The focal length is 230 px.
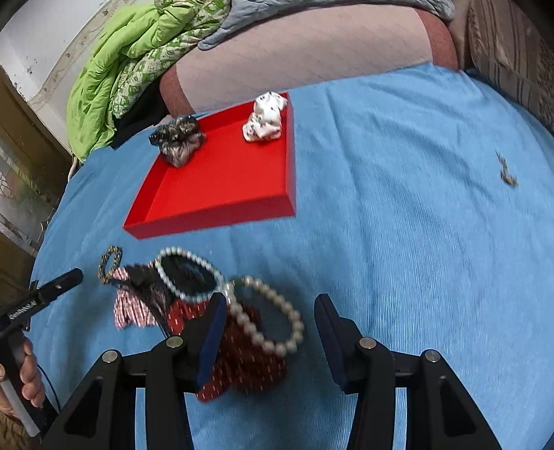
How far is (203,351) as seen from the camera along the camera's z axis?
0.238 feet

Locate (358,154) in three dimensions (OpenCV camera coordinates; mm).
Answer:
(97, -85, 251)

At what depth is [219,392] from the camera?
12.9cm

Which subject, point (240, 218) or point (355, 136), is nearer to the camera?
point (240, 218)

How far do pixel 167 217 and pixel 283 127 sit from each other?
0.686ft

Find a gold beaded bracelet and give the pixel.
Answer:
[109,263]

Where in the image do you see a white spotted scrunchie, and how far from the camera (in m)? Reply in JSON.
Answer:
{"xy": [266, 119], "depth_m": 0.274}

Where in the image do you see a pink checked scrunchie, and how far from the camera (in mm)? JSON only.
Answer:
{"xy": [131, 310], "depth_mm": 194}

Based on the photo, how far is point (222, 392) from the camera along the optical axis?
0.131 m

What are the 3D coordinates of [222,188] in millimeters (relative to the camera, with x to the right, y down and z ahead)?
(-70, -48, 287)

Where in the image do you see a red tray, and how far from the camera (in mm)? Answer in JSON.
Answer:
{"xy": [214, 184], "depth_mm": 298}

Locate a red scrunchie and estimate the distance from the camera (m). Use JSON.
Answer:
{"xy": [244, 358], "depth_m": 0.135}

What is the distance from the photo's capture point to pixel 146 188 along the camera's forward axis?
0.315 metres

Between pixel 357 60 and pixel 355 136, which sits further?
pixel 357 60

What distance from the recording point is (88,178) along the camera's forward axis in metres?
0.526

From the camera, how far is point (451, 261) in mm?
149

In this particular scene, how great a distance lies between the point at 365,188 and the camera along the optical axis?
0.726ft

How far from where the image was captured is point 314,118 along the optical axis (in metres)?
0.324

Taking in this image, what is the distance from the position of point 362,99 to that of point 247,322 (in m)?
0.368

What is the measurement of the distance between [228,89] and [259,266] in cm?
46.6

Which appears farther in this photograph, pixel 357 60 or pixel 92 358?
pixel 357 60

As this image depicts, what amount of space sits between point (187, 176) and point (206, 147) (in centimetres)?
6.9

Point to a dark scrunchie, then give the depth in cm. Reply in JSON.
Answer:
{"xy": [179, 140], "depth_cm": 33.9}
